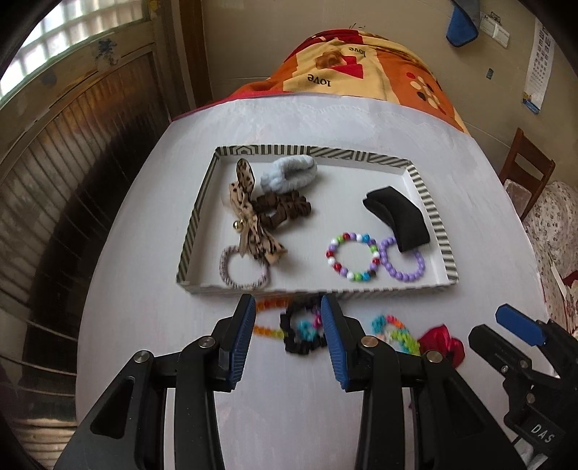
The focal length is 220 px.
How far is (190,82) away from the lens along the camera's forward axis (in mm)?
519

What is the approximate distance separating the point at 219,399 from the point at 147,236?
0.229 metres

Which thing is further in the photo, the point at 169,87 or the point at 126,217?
the point at 169,87

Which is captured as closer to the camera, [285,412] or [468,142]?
[285,412]

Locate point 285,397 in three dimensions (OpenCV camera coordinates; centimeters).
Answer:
(-0.3, 15.4, 18.2)

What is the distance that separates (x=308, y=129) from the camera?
0.362 m

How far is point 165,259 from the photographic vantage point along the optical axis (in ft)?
0.827

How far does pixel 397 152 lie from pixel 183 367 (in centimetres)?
44.0

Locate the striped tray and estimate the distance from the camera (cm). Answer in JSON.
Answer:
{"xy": [429, 202], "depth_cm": 28.3}

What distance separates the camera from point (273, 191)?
28.4 centimetres

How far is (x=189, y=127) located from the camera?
0.377 metres

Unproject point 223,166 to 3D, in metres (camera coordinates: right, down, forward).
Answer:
(-0.106, -0.123, 0.336)

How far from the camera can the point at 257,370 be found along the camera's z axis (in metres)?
0.196

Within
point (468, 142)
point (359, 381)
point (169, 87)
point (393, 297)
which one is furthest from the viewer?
point (169, 87)

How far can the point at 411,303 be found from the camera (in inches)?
9.27

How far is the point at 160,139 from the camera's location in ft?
1.231

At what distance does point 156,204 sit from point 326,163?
0.278 m

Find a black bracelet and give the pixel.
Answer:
[301,342]

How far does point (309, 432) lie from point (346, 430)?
3.8 centimetres
